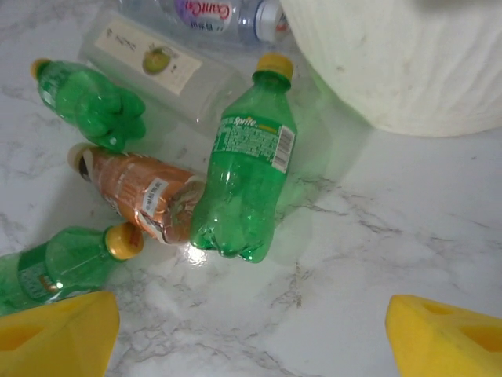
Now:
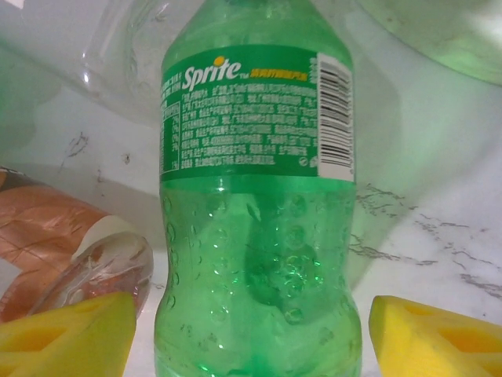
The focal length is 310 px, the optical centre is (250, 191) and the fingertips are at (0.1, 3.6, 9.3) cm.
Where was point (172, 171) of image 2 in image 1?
[221, 150]
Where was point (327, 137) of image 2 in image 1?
[278, 154]
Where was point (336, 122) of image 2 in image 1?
[283, 150]
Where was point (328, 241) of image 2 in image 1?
[269, 190]
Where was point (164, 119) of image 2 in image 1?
[221, 132]
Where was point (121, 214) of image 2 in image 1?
[198, 175]
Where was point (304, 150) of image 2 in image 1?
[269, 155]
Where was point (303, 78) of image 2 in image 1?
[275, 132]
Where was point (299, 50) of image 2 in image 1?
[276, 122]
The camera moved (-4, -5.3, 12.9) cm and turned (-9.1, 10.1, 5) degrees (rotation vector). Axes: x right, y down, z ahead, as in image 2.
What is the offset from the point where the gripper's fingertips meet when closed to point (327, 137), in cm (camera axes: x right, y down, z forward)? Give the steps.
In image 1: (278, 154)
Lens distortion: small
Without the rotation = (278, 154) rotated by (9.1, -10.1, -5) degrees = (218, 103)
Parallax in x = 218 - 327 = -109 px
Pixels from centre = 218 - 250 = -32 px
Depth = (focal length * move right - pixels from centre * move ahead) / parallax = (310 * (-4) - (-32) * 12.9) / (-109) = (-1240 - (-412.8)) / (-109) = -827.2 / (-109) = 7.6 cm
Right of the camera = (x - centre x) * depth / focal length = (327 - 250) * 7.6 / 310 = 1.9 cm
Down from the camera = (y - centre y) * depth / focal length = (137 - 191) * 7.6 / 310 = -1.3 cm
Offset = (right, down, depth) - fingertips = (1.9, -1.3, 7.6) - (0.1, 3.6, 9.3) = (1.8, -4.9, -1.7) cm
Is that point where the fingertips would close? no
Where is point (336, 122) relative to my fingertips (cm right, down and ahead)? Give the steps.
In image 1: (283, 150)
Lens distortion: small
Without the rotation = (283, 150) rotated by (9.1, -10.1, -5) degrees = (222, 98)
Parallax in x = 222 - 336 = -114 px
Pixels from centre = 222 - 250 = -28 px
Depth = (focal length * move right - pixels from centre * move ahead) / parallax = (310 * (-4) - (-28) * 12.9) / (-114) = (-1240 - (-361.2)) / (-114) = -878.8 / (-114) = 7.7 cm
Right of the camera = (x - centre x) * depth / focal length = (336 - 250) * 7.7 / 310 = 2.1 cm
Down from the camera = (y - centre y) * depth / focal length = (122 - 191) * 7.7 / 310 = -1.7 cm
Offset = (right, down, depth) - fingertips = (2.1, -1.7, 7.7) - (0.1, 3.6, 9.3) = (2.0, -5.3, -1.6) cm
Is that point where the fingertips would close? no
